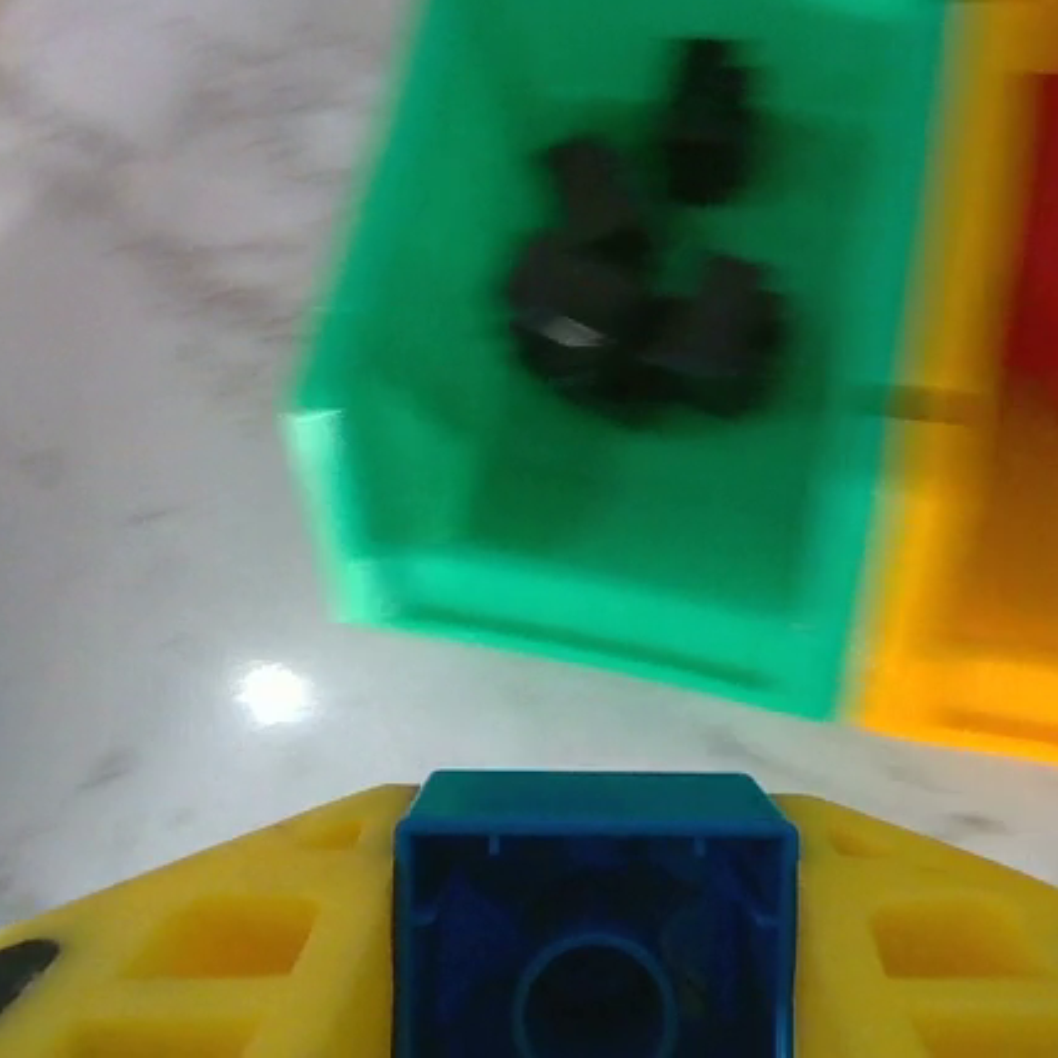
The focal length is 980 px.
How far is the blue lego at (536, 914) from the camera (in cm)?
7.5
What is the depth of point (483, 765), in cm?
25.0
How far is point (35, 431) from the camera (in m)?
0.304
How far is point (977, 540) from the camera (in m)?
0.236
